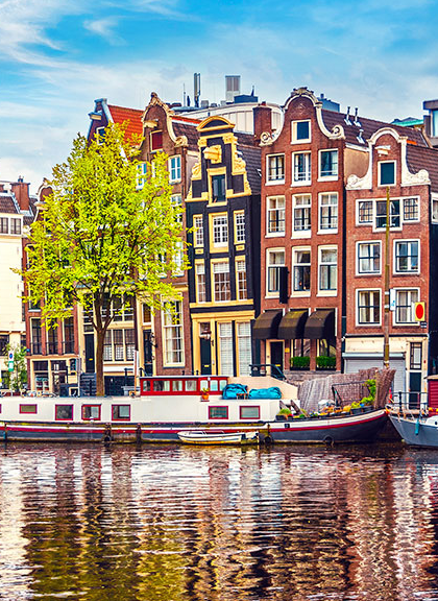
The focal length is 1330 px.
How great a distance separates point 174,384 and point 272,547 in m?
38.5

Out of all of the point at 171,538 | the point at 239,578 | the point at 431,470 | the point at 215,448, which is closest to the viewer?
the point at 239,578

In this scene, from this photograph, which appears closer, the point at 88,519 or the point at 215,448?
the point at 88,519

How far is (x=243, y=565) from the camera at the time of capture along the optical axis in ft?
110

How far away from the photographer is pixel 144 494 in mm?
49463

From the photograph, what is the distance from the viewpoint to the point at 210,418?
241 feet

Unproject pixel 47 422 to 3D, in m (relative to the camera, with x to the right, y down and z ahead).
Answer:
(-9.97, 7.06, 77.45)

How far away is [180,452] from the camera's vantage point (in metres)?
68.9

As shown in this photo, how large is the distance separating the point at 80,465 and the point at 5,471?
3905 mm

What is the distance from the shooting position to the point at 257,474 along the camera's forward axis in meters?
56.4

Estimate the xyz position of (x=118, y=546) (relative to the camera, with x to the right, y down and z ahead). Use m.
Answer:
(-2.78, 6.80, 36.92)

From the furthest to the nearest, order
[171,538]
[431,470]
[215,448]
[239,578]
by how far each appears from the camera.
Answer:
1. [215,448]
2. [431,470]
3. [171,538]
4. [239,578]

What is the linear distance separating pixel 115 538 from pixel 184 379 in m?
36.1

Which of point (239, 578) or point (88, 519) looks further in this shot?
point (88, 519)

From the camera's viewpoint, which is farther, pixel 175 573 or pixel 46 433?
pixel 46 433

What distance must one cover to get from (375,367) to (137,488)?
3080 cm

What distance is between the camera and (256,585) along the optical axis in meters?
30.8

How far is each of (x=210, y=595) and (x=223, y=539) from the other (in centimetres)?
784

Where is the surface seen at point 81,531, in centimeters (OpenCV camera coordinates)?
(-411, 693, 4002)

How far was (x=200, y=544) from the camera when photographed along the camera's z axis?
3686cm

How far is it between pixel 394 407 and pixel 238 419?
33.2 feet

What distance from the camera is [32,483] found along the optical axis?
54.3 m

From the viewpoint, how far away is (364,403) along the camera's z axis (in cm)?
6926
